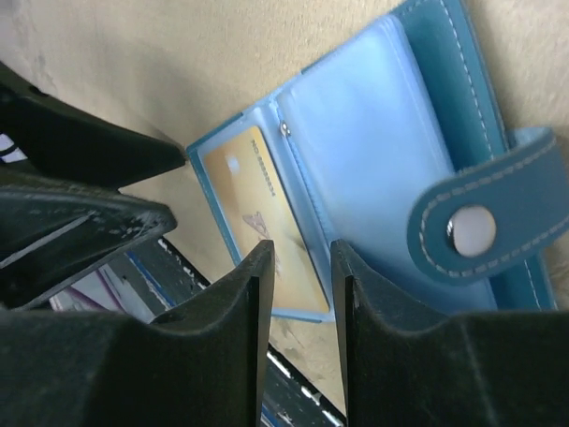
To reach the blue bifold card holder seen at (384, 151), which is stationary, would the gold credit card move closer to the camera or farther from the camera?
Closer.

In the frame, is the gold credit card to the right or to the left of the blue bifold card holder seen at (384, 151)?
Left.

